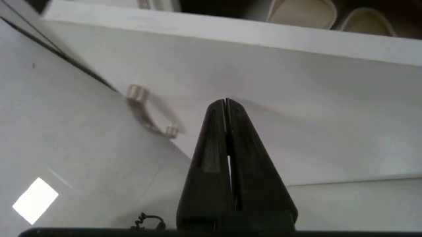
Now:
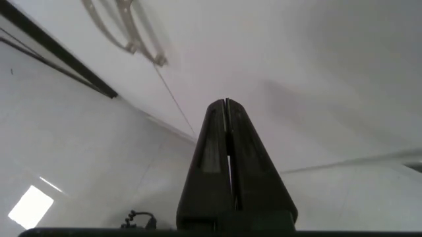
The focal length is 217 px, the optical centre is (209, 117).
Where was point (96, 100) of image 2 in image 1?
[112, 100]
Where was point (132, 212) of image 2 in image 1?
[142, 215]
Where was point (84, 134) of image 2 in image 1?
[98, 133]
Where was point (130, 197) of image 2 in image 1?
[139, 200]
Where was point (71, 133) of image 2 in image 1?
[85, 131]
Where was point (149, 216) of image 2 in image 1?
[159, 220]
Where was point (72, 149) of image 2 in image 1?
[85, 146]
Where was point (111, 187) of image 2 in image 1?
[121, 189]
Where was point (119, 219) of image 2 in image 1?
[127, 221]
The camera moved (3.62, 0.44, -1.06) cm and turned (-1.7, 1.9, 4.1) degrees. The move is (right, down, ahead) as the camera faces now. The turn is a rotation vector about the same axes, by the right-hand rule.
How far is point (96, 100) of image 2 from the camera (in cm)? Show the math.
In image 1: (112, 100)
Lens distortion: small
Corrected for the turn = (112, 100) rotated by (1.7, -1.9, -4.1) degrees = (102, 101)
Shift in x = 102 - 96 = 6 px, too small to triangulate
Depth ≈ 108.9 cm
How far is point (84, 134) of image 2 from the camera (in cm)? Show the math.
In image 1: (98, 133)
Lens distortion: small
Corrected for the turn = (98, 133) rotated by (1.7, -1.9, -4.1) degrees = (90, 135)
Shift in x = 90 - 84 = 6 px, too small to triangulate
Depth ≈ 105.2 cm
